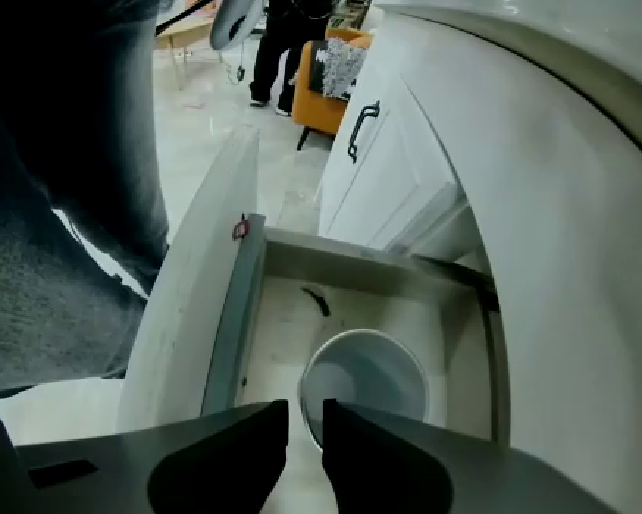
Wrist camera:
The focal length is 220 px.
### please estimate depth for the point at (178,150)
1.020 m

### Work out how far the point at (212,386) is from the point at (310,143).
1.378 m

### camera to the point at (426,329) distance pls
0.218 m

### How far would I have to move to get from the point at (303,135) to the point at (426,329) in a straight line?
1.183 m

### Could you figure out which of the point at (303,135) and the point at (441,141) is farther away?
the point at (303,135)

